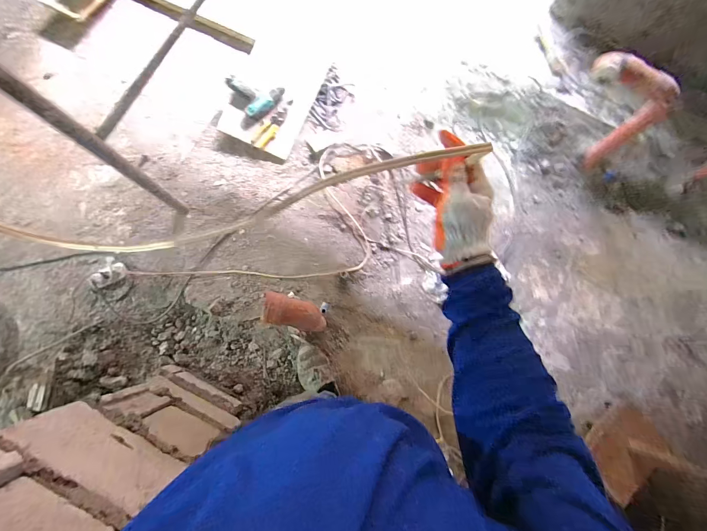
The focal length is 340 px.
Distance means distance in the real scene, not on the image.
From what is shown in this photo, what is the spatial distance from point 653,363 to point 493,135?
3.797ft

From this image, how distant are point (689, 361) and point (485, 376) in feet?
5.306

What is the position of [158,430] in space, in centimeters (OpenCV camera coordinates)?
(-45.2, 38.1, 78.5)

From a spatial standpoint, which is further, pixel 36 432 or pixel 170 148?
pixel 170 148

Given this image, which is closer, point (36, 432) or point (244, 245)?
point (36, 432)

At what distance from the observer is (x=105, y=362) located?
1169 millimetres

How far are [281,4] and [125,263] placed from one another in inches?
47.48

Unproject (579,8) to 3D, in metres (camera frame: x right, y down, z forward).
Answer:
(0.881, -1.000, 1.317)

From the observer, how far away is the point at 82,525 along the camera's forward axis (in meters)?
0.471

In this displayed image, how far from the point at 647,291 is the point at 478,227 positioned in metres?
1.524

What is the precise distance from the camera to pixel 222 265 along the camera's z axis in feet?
4.142

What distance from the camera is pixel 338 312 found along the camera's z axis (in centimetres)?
132.8

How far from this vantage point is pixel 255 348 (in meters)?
1.273

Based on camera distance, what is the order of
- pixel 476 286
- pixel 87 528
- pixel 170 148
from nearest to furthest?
pixel 476 286 < pixel 87 528 < pixel 170 148

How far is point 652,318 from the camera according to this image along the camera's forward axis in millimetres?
1416

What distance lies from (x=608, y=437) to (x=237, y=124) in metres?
1.821

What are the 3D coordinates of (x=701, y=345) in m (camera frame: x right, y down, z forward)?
(1.394, 0.321, 1.357)

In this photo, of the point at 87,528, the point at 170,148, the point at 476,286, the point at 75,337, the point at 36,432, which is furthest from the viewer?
the point at 170,148

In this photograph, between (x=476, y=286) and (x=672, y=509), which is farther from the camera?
(x=672, y=509)

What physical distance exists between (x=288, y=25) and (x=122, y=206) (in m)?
0.968

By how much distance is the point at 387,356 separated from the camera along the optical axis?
1.325 m

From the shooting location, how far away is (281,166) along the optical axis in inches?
52.38

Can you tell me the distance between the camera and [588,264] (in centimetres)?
143.8
